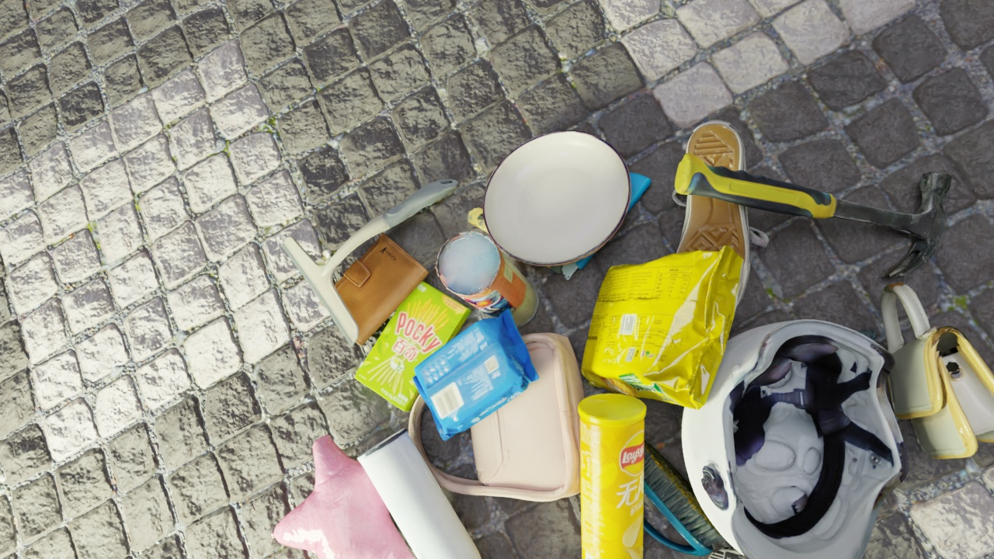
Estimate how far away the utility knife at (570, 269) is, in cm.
91.1
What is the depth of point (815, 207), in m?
0.768
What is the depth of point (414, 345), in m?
0.920
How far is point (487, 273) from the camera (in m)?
0.789
